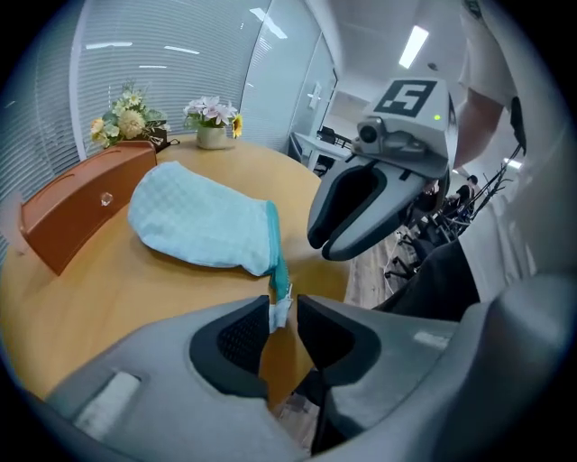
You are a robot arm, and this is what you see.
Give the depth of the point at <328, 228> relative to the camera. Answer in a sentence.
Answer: The point at <328, 228> appears at a camera distance of 127 millimeters.
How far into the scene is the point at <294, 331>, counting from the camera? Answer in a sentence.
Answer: Looking through the camera, the point at <294, 331> is about 108 millimeters away.
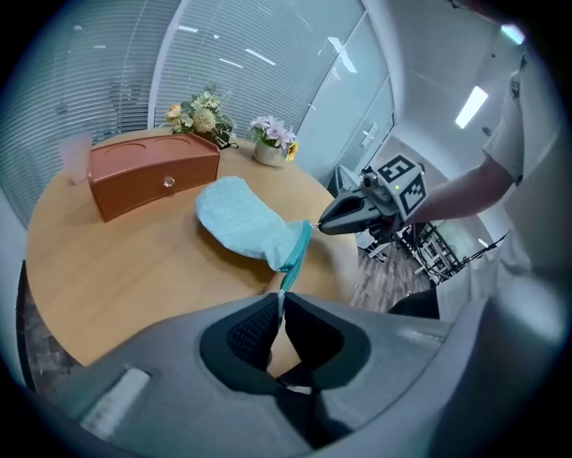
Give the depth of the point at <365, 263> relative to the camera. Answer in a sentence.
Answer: The point at <365, 263> appears at a camera distance of 1693 millimeters.
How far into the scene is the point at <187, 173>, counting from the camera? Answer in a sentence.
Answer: Looking through the camera, the point at <187, 173> is about 217 millimeters away.
